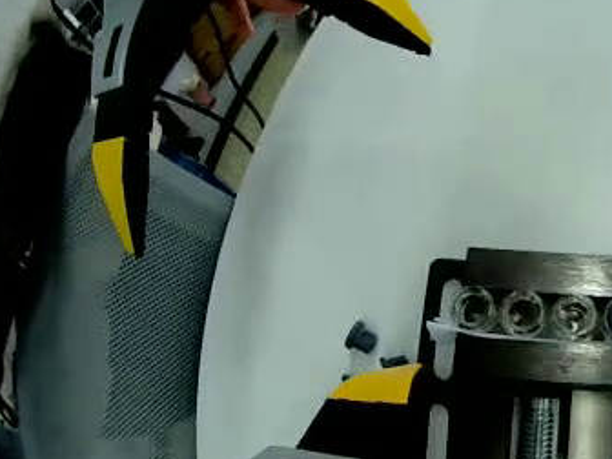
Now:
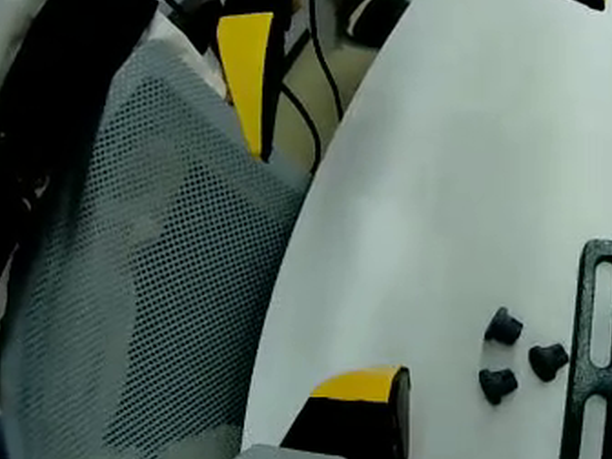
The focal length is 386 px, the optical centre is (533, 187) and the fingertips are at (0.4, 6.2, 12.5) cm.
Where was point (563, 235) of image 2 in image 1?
[418, 254]
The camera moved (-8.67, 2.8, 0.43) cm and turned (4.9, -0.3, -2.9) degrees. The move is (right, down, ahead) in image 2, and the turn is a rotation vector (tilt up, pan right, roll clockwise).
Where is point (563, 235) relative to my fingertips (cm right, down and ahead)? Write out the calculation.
In image 1: (418, 254)
Lens distortion: small
Corrected for the turn = (418, 254) rotated by (-4.9, 0.3, 2.9) degrees = (414, 282)
Parallax in x = 414 - 563 = -149 px
Pixels from centre = 414 - 533 = -119 px
Depth = (focal length × move right - pixels from centre × move ahead) / parallax = (386 × (-8.67) - (-119) × 0.43) / (-149) = (-3346.62 - (-51.17)) / (-149) = -3295.45 / (-149) = 22.1 cm
Right of the camera = (x - centre x) × depth / focal length = (563 - 533) × 22.1 / 386 = 1.7 cm
Down from the camera = (y - centre y) × depth / focal length = (235 - 187) × 22.1 / 386 = 2.7 cm
From the fingertips = (right, down, depth) - fingertips = (1.7, 2.7, 22.1) - (0.4, 6.2, 12.5) = (1.3, -3.5, 9.6) cm
If I closed now, would that point be between the fingertips? no
